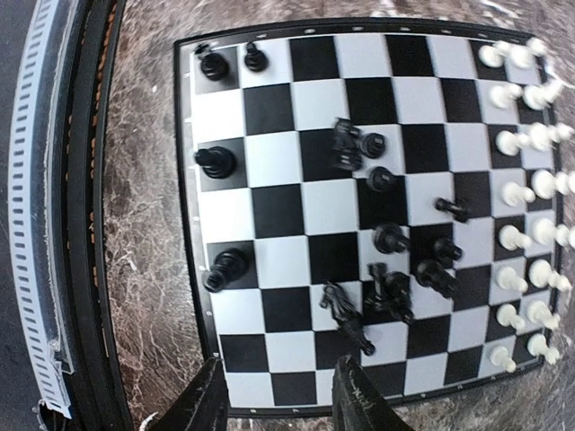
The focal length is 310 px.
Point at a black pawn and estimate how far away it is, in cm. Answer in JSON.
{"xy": [216, 161], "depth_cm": 17.2}
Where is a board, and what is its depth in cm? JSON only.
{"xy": [410, 81], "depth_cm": 17.1}
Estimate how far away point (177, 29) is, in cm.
19.7
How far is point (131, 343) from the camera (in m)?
0.220
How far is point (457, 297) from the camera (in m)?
0.179
